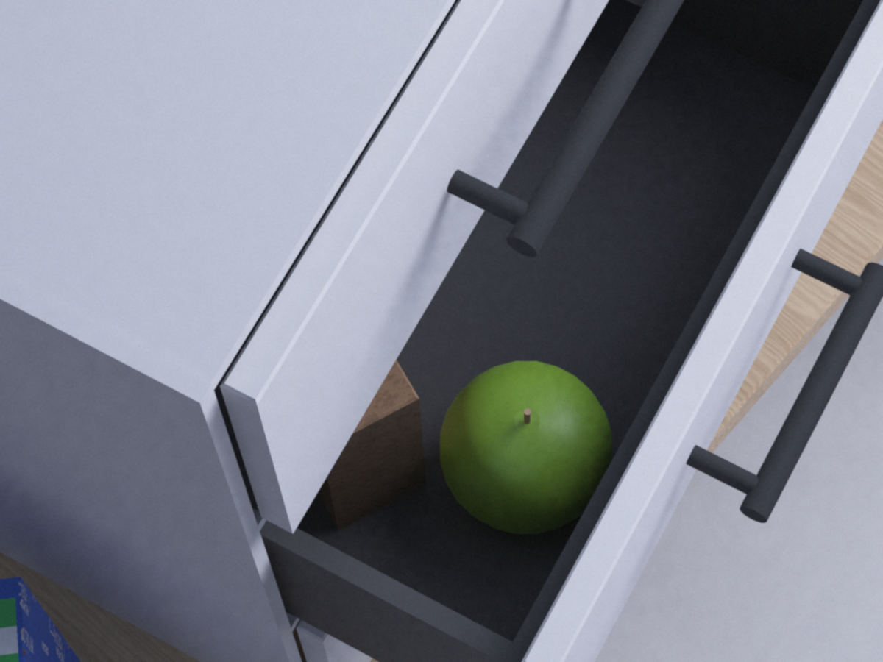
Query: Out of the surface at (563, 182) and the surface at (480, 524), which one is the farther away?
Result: The surface at (480, 524)
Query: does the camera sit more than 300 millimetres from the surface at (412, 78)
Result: Yep
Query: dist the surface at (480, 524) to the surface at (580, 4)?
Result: 219 millimetres
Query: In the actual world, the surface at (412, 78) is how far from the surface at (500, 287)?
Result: 265 millimetres
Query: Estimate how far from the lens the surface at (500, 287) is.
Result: 922 millimetres
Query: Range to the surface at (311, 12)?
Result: 664 millimetres
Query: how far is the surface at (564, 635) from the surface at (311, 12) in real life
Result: 221 millimetres
